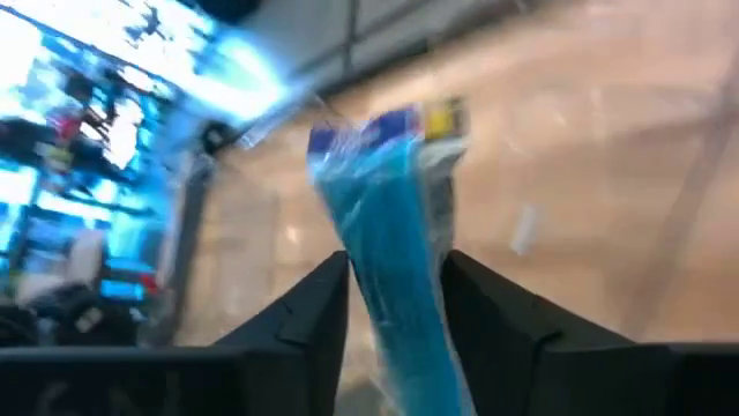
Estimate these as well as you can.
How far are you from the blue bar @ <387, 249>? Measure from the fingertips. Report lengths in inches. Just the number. 0.7
